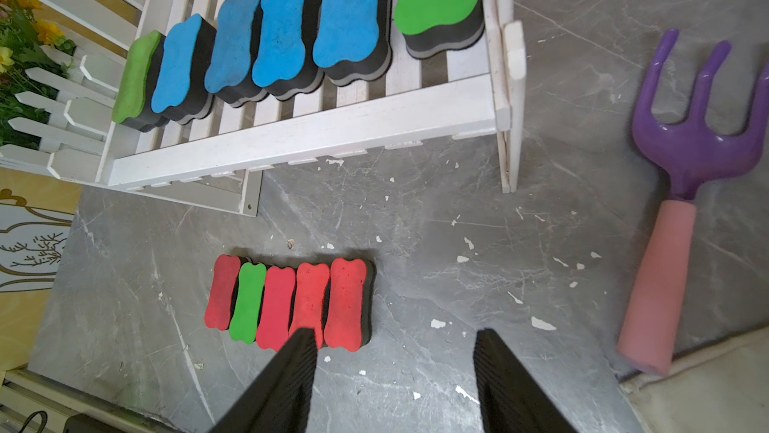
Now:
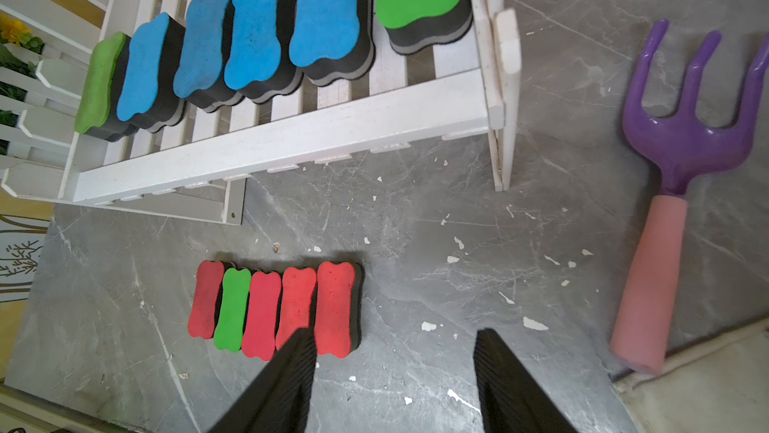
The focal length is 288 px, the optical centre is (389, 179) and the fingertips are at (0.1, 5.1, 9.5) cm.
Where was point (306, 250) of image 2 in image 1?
[319, 247]
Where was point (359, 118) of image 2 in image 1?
[375, 116]
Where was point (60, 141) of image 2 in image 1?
[98, 130]
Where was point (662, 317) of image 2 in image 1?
[670, 320]
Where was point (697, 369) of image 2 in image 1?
[705, 371]
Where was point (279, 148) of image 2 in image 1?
[300, 142]
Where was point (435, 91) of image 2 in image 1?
[447, 93]
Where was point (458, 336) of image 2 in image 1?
[466, 334]
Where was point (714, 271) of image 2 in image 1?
[722, 276]
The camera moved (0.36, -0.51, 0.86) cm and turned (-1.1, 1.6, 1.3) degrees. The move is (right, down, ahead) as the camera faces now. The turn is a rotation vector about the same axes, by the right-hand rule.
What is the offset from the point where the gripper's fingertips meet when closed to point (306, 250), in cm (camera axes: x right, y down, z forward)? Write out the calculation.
Same point in image 1: (319, 247)
Lens distortion: small
Corrected for the turn = (319, 247) rotated by (1.1, -1.6, -1.3) degrees = (312, 243)
Disparity in y = 243 - 250 = -7 px, too small to triangulate
Depth by eye ≈ 29.2 cm
Right of the camera ≈ -8.5 cm
Down from the camera ≈ 6.6 cm
Offset = (right, down, depth) - fingertips = (-8.5, 6.6, 29.2) - (0.1, 5.1, 9.5) = (-8.6, 1.5, 19.7) cm
Is that point where the fingertips would close? no
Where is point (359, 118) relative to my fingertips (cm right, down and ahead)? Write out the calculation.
Same point in image 1: (375, 116)
Lens distortion: small
Corrected for the turn = (375, 116) rotated by (1.1, -1.6, -1.3) degrees = (365, 110)
Disparity in y = 110 - 118 = -8 px, too small to triangulate
Depth by eye ≈ 13.1 cm
Right of the camera ≈ -1.4 cm
Down from the camera ≈ -2.6 cm
Offset = (right, down, depth) - fingertips = (-1.4, -2.6, 13.1) - (0.1, 5.1, 9.5) = (-1.5, -7.7, 3.6) cm
Is that point where the fingertips would close? no
